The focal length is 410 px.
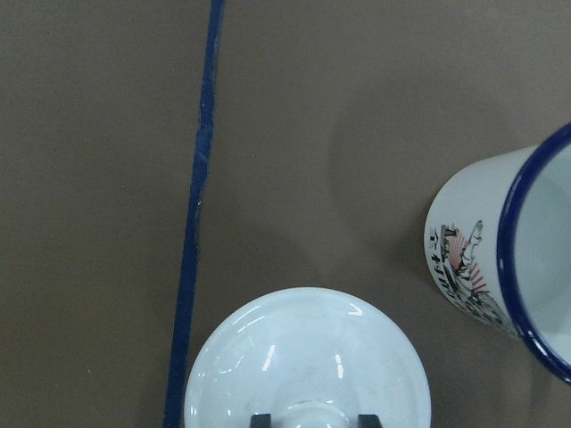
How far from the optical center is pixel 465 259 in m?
0.193

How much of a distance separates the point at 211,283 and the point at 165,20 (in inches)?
6.14

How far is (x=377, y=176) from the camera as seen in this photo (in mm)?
245

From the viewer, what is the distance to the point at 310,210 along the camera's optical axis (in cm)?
24.4

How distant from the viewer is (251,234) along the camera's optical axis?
0.242 m

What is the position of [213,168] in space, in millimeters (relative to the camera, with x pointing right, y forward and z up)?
(-42, 242, 28)

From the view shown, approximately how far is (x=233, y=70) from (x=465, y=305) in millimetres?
184

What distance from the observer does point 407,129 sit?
0.246 m

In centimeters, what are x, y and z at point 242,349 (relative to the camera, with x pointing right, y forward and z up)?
(-1.9, 18.4, -5.9)

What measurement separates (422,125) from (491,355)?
14.3 cm

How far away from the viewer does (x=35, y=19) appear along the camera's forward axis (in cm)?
24.0

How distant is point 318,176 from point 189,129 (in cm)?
8.0

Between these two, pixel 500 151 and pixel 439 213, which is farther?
pixel 500 151

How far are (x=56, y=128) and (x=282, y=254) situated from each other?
0.150 metres

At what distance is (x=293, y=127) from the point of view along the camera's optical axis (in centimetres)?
24.4

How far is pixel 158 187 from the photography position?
0.241 metres

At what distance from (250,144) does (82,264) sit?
0.119 metres

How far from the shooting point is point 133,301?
0.785 ft

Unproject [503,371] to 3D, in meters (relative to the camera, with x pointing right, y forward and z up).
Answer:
(0.130, 0.247, -0.092)
